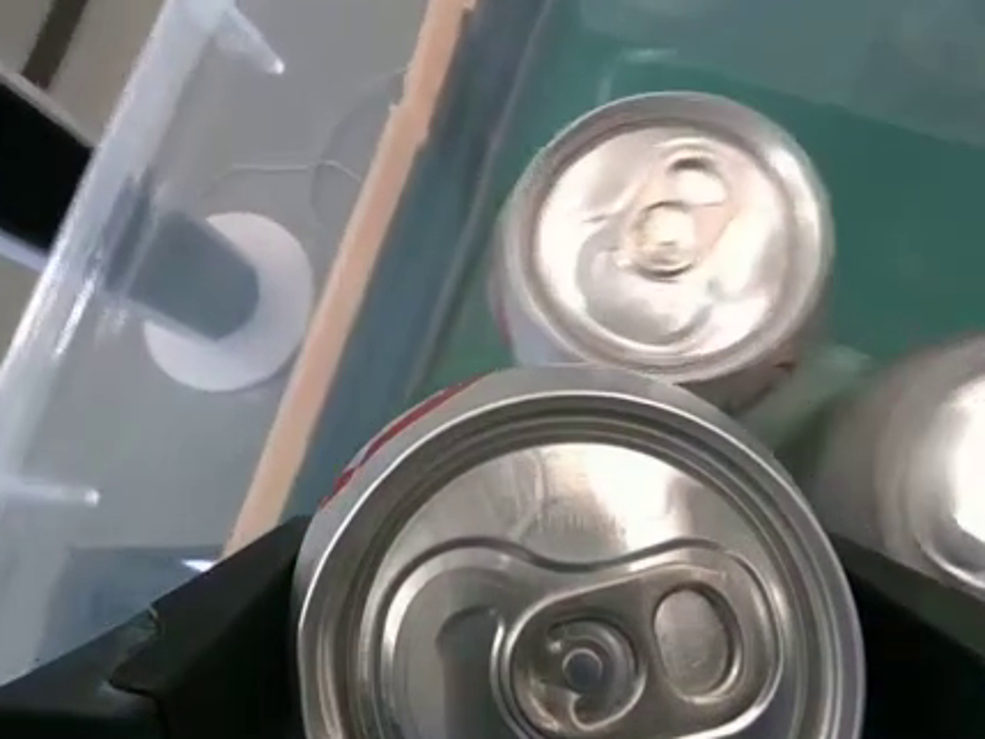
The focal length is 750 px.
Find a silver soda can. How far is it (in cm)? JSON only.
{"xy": [579, 646], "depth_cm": 8.3}
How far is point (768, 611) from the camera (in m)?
0.08
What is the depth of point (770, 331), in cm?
12.3
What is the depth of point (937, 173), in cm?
24.5
